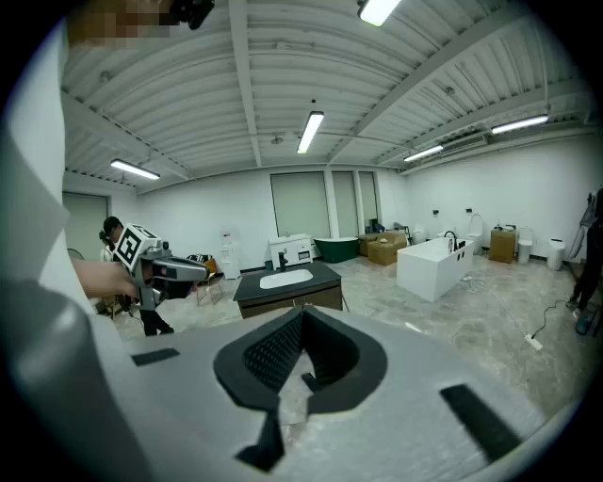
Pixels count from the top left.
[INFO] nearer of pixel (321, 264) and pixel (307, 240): pixel (321, 264)
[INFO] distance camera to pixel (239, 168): 3.43 m
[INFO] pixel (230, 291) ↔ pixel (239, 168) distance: 3.06 m
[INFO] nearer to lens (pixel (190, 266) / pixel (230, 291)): pixel (190, 266)
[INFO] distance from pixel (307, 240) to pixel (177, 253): 3.78 m
